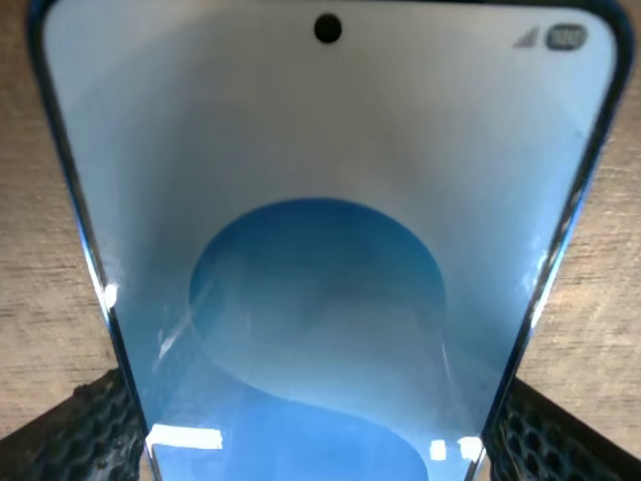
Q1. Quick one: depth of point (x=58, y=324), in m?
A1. 0.089 meters.

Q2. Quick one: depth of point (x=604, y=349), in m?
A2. 0.091 meters.

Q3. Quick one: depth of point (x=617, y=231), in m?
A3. 0.077 meters.

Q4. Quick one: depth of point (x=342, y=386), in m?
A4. 0.082 meters.

